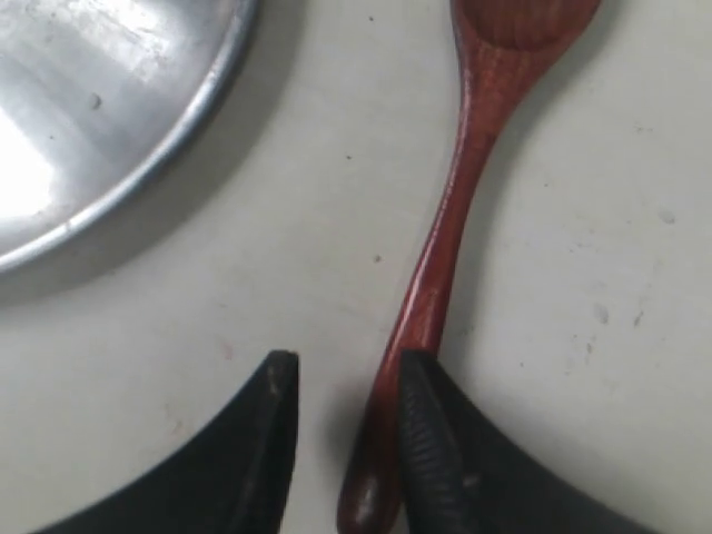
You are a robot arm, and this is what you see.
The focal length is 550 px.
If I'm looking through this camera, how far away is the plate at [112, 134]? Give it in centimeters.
13.9 centimeters
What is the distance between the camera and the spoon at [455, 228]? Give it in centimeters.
12.4 centimeters
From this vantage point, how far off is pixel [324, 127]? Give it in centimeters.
14.7 centimeters
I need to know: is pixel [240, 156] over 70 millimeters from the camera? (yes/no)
yes
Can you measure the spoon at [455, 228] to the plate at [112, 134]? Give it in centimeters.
8.8 centimeters
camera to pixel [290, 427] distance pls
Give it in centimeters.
10.4 centimeters
